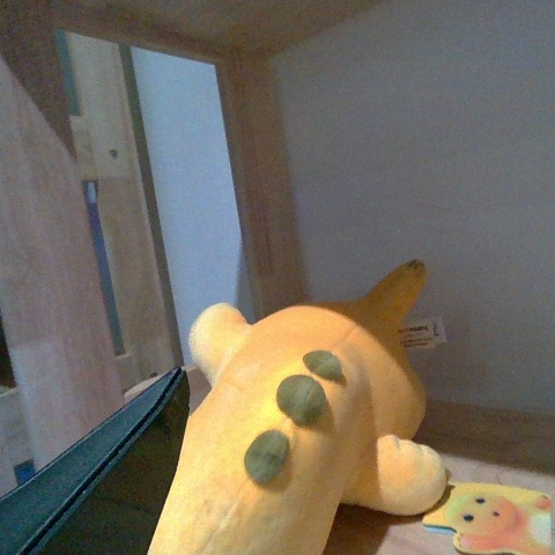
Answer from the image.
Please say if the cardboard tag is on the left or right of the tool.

right

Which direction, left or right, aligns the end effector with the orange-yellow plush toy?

left

